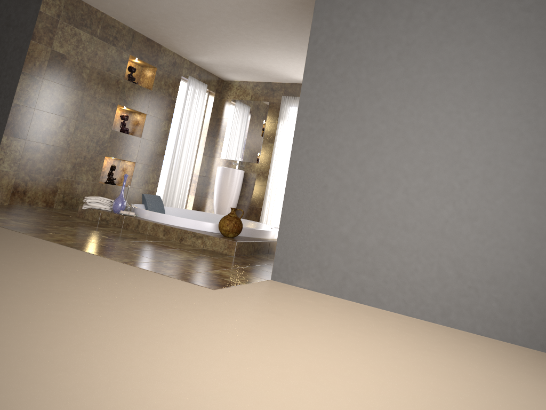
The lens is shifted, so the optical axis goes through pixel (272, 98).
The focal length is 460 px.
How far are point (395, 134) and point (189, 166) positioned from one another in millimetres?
5185

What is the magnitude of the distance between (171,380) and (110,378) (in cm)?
17

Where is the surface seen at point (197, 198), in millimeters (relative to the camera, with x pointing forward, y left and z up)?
(7990, 1317, -1731)

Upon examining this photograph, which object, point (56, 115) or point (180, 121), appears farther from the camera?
point (180, 121)

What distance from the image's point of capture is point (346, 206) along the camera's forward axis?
10.2ft

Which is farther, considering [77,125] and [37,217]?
[77,125]

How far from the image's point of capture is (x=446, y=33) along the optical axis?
3106 millimetres

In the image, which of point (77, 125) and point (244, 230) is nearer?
point (244, 230)

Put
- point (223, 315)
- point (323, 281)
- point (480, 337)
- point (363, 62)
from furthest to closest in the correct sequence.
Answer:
point (363, 62)
point (323, 281)
point (480, 337)
point (223, 315)

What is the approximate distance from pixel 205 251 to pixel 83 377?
2.85 meters

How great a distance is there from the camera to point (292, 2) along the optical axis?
4.69 m

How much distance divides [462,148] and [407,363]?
1.42m

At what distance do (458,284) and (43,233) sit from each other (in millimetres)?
2954

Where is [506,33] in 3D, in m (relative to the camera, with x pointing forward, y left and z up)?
(2.94, -1.49, 0.41)

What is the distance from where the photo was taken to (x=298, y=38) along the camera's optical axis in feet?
18.6

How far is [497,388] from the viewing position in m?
1.73

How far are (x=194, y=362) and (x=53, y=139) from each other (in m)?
4.59

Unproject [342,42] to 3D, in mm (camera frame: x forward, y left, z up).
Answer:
(3424, -517, 415)

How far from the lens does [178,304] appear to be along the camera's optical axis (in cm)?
214

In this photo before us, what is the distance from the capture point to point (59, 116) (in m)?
5.47

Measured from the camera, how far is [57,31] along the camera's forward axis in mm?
5388

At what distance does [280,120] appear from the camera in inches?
306

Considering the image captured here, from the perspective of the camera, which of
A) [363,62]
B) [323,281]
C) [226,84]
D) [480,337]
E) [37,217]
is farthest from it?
[226,84]
